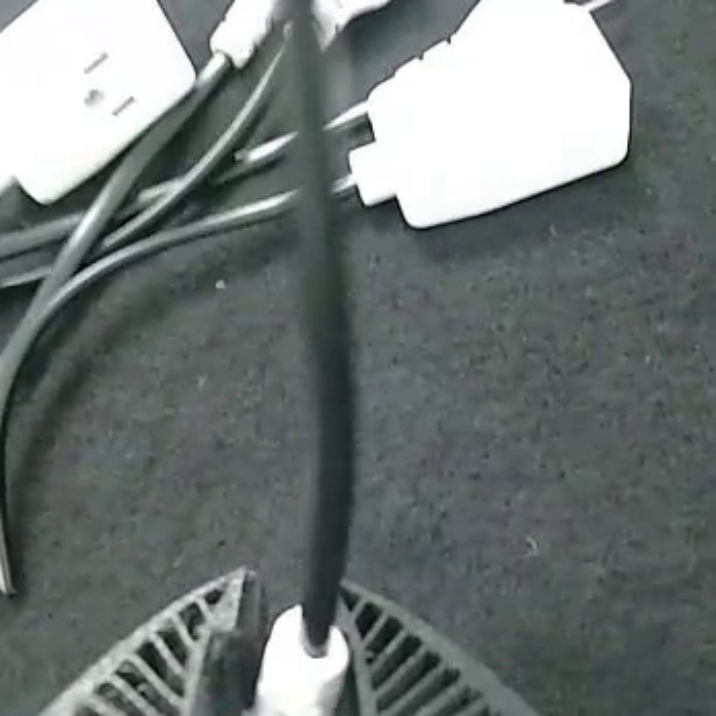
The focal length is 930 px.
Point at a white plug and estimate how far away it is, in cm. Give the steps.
Pixel: (513, 108)
Opposite edges: (350, 157), (616, 58)
Size in pixels = √((616 - 350)² + (157 - 58)²) = 284 px
Real size ≈ 5.4 cm
Distance = focal length × real size / size in pixels = 930 × 5.4 / 284 = 17.7 cm
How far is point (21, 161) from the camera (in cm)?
20.0
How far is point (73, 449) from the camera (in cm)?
18.8
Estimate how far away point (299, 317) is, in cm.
18.9
